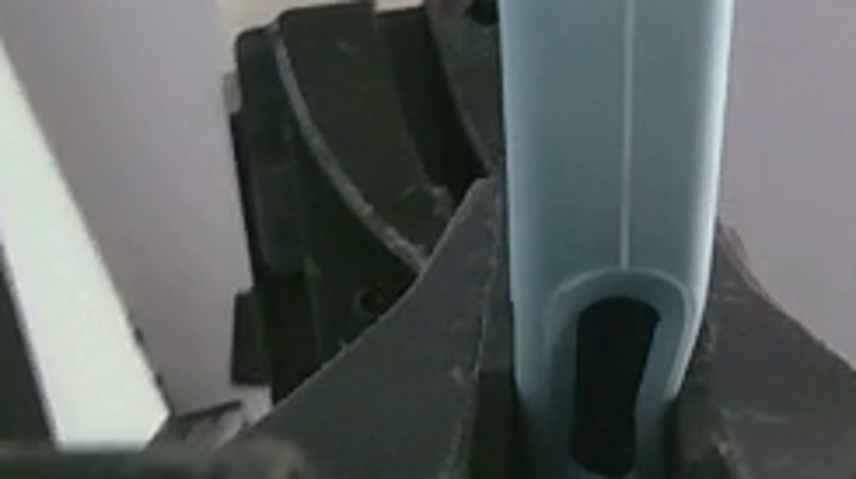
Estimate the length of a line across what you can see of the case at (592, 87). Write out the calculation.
Physical size: about 1.3 cm
Edges: (504, 87), (724, 87)
Size in the image = 724 - 504 = 220 px
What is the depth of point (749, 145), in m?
0.831
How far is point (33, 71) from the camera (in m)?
0.814
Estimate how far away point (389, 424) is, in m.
0.082
